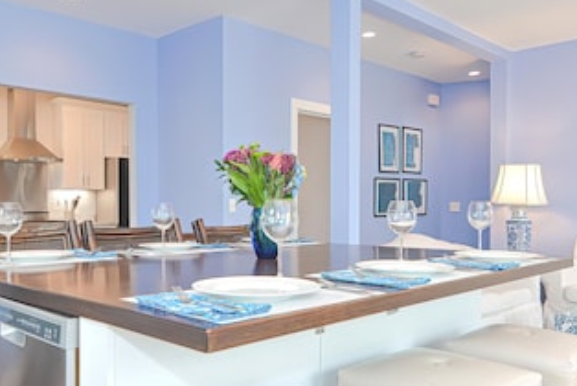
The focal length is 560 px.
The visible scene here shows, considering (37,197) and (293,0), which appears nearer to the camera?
(293,0)

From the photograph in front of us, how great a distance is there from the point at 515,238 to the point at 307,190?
7.54 feet

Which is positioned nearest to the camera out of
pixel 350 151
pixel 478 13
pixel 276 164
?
pixel 276 164

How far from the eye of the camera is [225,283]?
3.86 feet

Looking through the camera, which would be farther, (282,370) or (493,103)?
(493,103)

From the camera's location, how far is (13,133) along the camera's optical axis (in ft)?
19.1

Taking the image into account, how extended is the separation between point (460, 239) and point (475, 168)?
2.77 feet

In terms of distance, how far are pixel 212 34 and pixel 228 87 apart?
46 cm

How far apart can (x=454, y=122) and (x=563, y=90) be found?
5.46 feet

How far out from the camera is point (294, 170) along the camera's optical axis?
1.90m

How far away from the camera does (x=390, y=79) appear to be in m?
6.20

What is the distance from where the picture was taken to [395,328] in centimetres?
181

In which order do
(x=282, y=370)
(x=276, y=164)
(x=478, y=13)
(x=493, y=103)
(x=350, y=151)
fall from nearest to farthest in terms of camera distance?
(x=282, y=370) → (x=276, y=164) → (x=350, y=151) → (x=478, y=13) → (x=493, y=103)

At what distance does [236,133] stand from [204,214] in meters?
0.70

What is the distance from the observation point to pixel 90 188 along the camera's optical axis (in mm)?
6294

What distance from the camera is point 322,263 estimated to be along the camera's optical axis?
171cm

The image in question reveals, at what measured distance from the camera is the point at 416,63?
6.02m

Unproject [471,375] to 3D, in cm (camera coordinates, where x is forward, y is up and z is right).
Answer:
(138, -45, 44)

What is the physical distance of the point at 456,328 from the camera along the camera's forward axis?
81.3 inches

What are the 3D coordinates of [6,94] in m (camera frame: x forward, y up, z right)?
(5.89, 1.04, -3.00)

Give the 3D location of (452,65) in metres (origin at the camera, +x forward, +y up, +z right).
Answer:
(6.11, 1.34, 1.73)

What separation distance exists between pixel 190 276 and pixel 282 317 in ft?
1.71

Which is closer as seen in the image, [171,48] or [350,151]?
[350,151]
